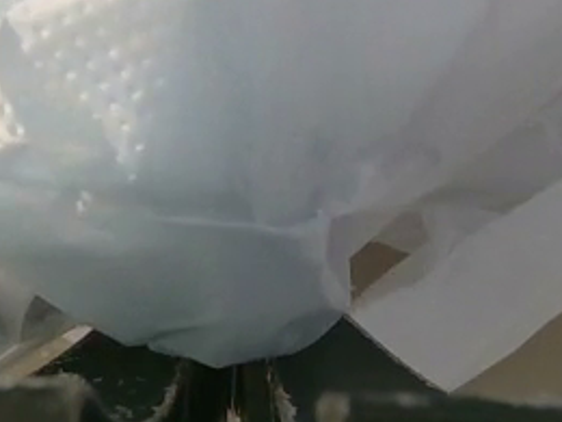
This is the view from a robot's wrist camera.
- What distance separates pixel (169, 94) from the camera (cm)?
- 7.3 cm
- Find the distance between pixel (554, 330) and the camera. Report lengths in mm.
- 344 mm
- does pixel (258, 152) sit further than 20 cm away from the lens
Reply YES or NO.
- NO
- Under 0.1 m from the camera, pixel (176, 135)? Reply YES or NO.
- YES
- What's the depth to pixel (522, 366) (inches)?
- 13.5 in
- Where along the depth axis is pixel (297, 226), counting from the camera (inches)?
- 3.3 in
